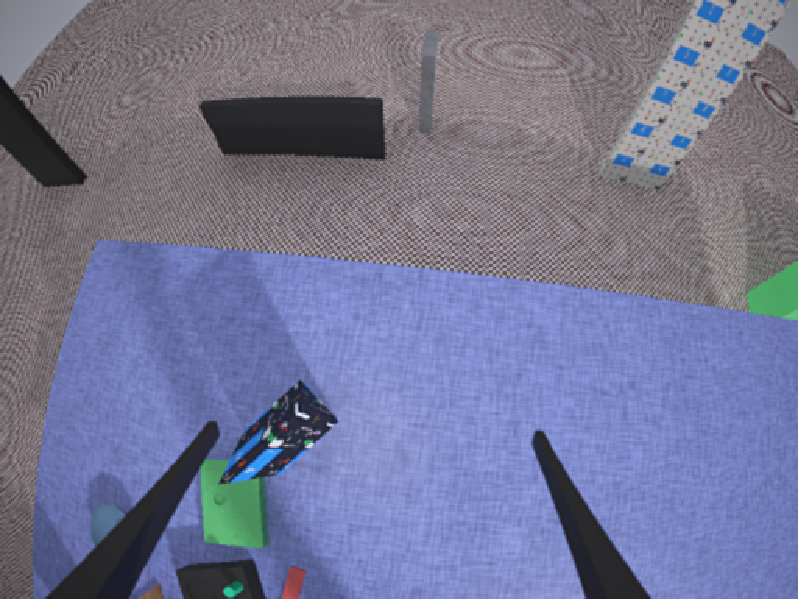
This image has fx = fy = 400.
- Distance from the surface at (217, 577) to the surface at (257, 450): 24cm
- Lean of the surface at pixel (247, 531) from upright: 90 degrees
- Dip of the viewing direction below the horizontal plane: 69 degrees
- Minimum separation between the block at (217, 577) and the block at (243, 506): 2cm
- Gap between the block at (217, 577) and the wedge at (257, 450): 12cm
